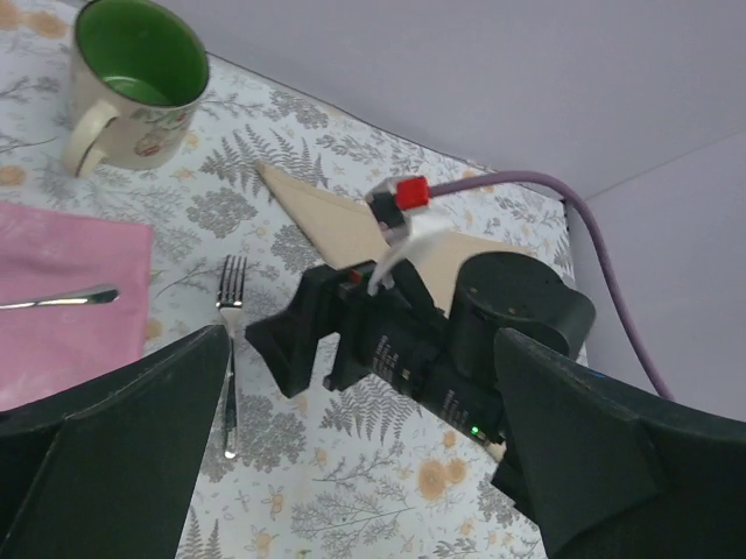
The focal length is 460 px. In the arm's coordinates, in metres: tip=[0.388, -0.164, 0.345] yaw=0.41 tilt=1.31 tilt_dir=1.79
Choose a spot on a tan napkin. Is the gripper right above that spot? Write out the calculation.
Tan napkin: at (340, 226)
Going straight down, the gripper lands at: (150, 413)
Gap right in the image ≈ 0.179 m
Gap up in the image ≈ 0.234 m
Image right, in the arm's axes = (cos(yaw), sin(yaw)) = (cos(0.41), sin(0.41)) = (0.917, 0.399)
Image up, in the arm's axes = (-sin(yaw), cos(yaw)) = (-0.399, 0.917)
Move = gap right * image right + gap up * image up = 0.179 * (0.917, 0.399) + 0.234 * (-0.399, 0.917) = (0.071, 0.286) m
Goal = tip + move = (0.388, -0.164) + (0.071, 0.286) = (0.459, 0.122) m
Length of the move = sqrt(0.071^2 + 0.286^2) = 0.295 m
Lined up (within 0.02 m)? 0.295 >= 0.02, so no
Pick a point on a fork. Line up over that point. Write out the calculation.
Fork: at (229, 303)
Going straight down, the gripper lands at: (150, 413)
Gap right in the image ≈ 0.056 m
Gap up in the image ≈ 0.111 m
Image right, in the arm's axes = (cos(yaw), sin(yaw)) = (cos(0.41), sin(0.41)) = (0.917, 0.399)
Image up, in the arm's axes = (-sin(yaw), cos(yaw)) = (-0.399, 0.917)
Move = gap right * image right + gap up * image up = 0.056 * (0.917, 0.399) + 0.111 * (-0.399, 0.917) = (0.007, 0.124) m
Goal = tip + move = (0.388, -0.164) + (0.007, 0.124) = (0.395, -0.040) m
Length of the move = sqrt(0.007^2 + 0.124^2) = 0.124 m
Lined up to begin with (within 0.02 m)? 0.124 >= 0.02, so no
